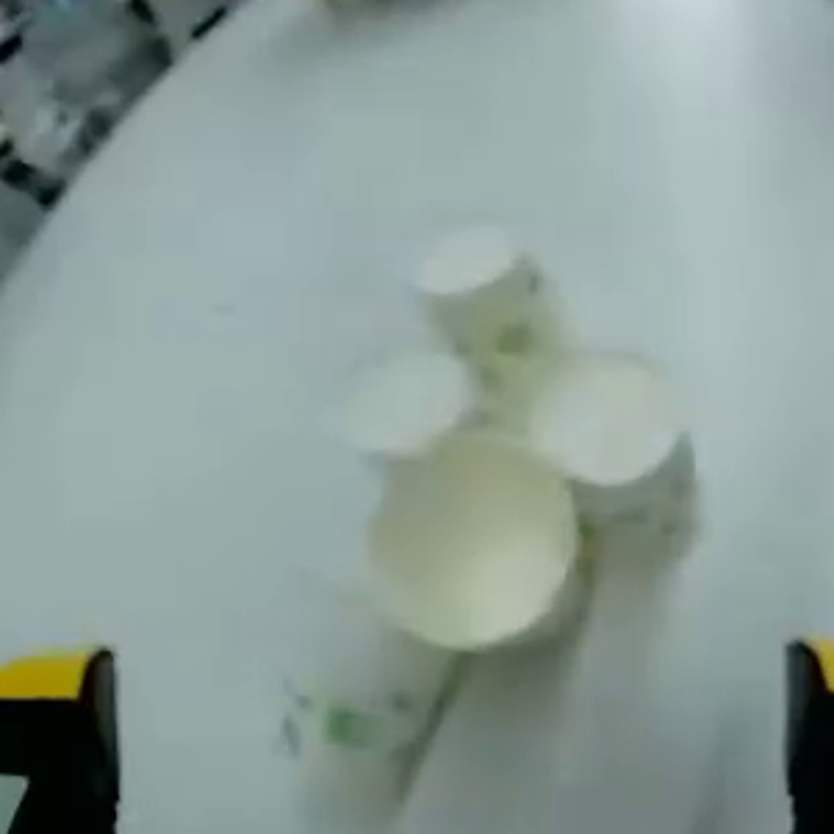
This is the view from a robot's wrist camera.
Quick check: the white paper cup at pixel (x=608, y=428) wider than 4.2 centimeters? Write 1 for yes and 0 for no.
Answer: 1
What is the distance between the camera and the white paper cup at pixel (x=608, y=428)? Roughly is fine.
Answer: Approximately 20 centimeters.
